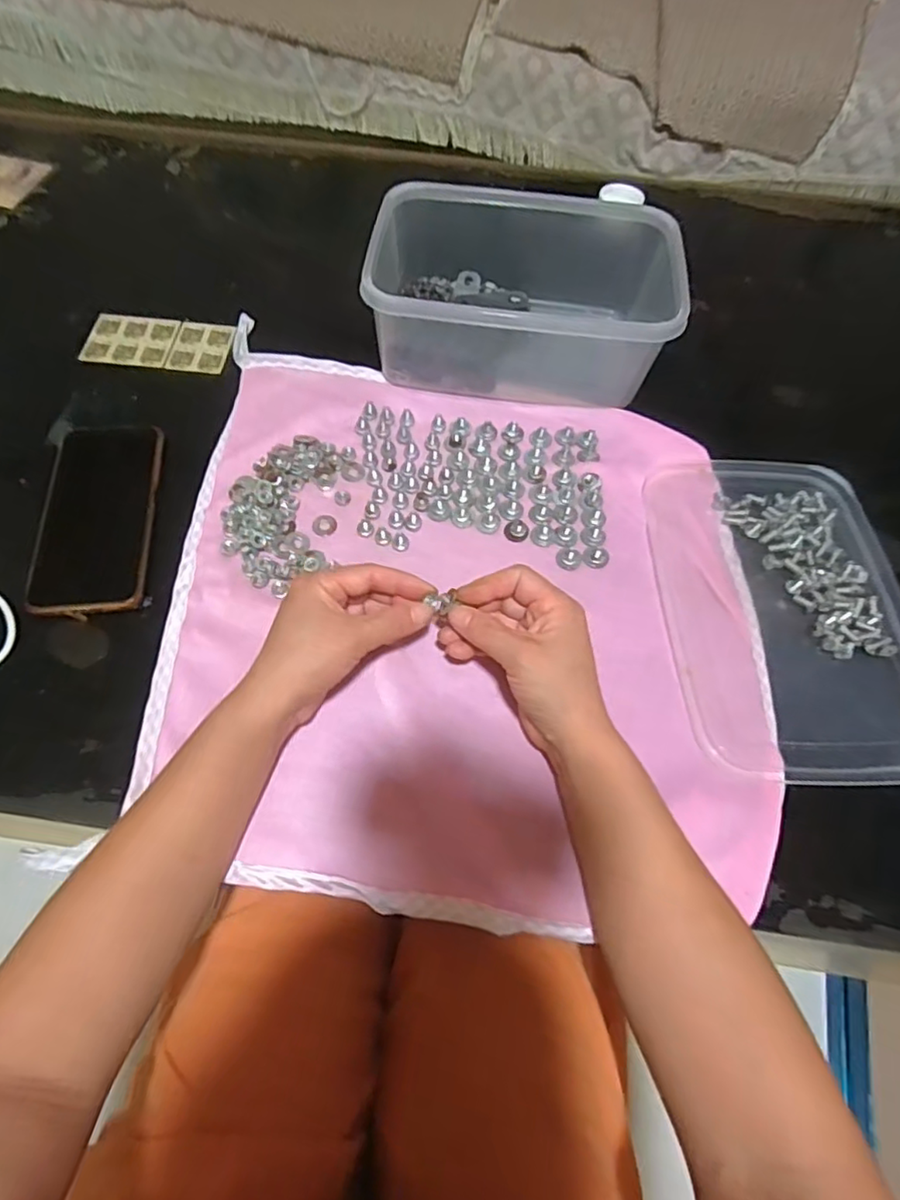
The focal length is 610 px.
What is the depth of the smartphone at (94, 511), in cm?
45.7
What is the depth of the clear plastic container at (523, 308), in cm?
52.3
